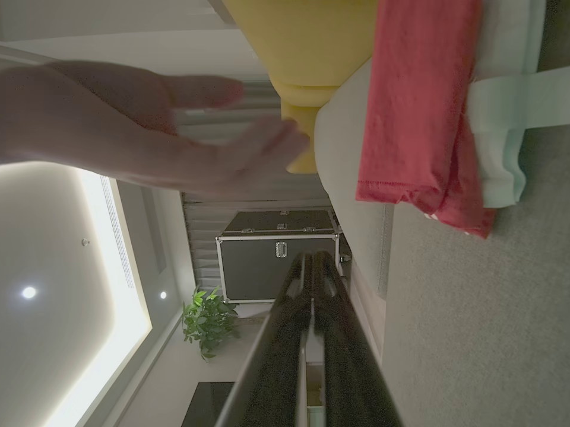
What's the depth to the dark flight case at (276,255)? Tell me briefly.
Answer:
2.83 m, roughly.
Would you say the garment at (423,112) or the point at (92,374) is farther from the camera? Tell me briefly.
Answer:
My answer is the point at (92,374).
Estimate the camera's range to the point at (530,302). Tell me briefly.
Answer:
That's 0.14 m.
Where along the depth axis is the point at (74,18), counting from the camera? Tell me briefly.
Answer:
Its depth is about 1.69 m.
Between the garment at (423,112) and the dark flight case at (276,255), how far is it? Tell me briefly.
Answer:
I get 2.70 m.
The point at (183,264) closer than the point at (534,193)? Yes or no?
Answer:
no
